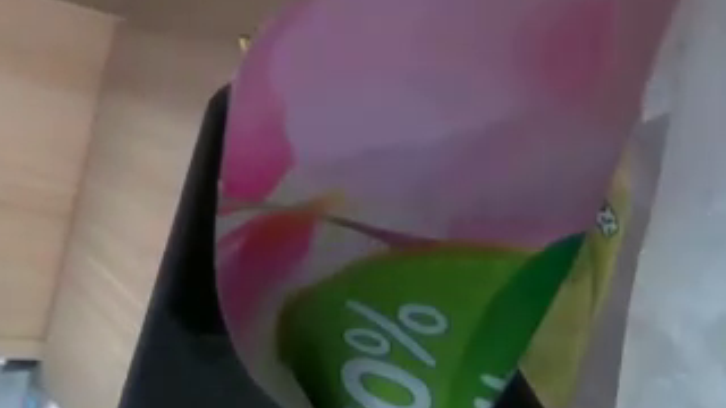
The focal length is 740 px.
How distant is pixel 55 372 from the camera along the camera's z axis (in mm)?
604

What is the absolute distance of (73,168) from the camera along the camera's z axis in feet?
1.965

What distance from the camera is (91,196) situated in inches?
22.81

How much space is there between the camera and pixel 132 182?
1.732 ft

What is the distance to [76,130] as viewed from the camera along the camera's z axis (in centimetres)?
59.1

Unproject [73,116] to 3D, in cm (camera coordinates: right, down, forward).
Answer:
(-24.2, -7.2, 58.6)

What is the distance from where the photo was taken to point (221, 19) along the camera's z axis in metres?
0.477

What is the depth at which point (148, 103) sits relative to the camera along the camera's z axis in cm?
52.9

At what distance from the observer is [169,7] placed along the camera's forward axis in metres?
0.533

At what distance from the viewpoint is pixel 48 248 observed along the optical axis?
605 mm
